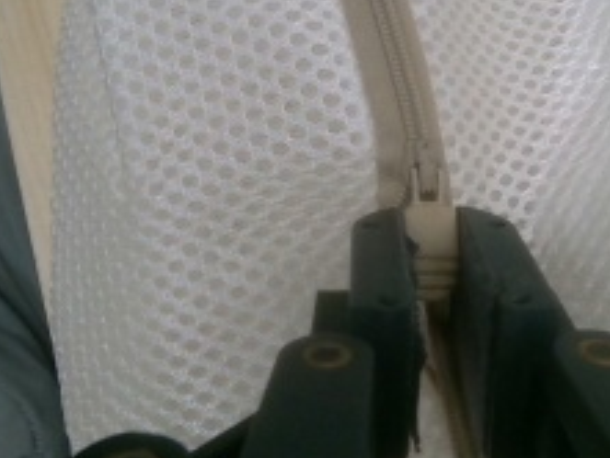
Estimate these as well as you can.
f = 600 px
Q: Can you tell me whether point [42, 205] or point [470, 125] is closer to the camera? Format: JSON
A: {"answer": "point [470, 125]"}
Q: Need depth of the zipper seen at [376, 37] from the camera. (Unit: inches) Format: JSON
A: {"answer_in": 4}
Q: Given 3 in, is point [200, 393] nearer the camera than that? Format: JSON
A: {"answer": false}
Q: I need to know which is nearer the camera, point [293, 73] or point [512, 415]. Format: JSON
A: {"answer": "point [512, 415]"}
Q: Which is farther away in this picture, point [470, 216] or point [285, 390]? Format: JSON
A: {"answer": "point [470, 216]"}
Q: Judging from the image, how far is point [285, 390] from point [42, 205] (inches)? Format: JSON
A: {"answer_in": 5}
